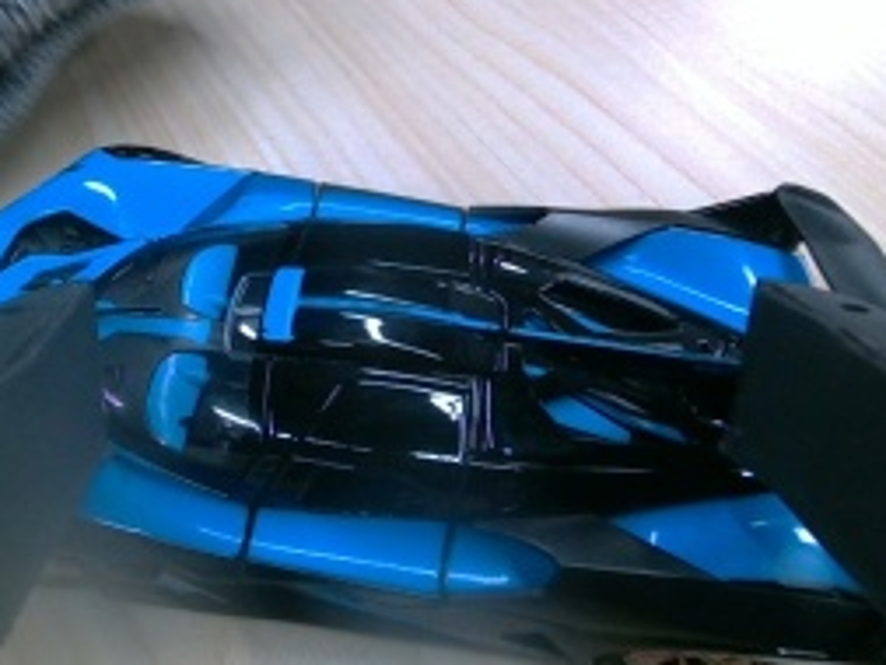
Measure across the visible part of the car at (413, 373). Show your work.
Actual span ≈ 6.3 cm
Edges: (398, 631), (423, 205)
Span in the image = √((423 - 398)² + (631 - 205)²) = 427 px
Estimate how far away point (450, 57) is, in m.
0.187
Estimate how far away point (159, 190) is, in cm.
12.6
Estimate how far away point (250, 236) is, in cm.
11.9
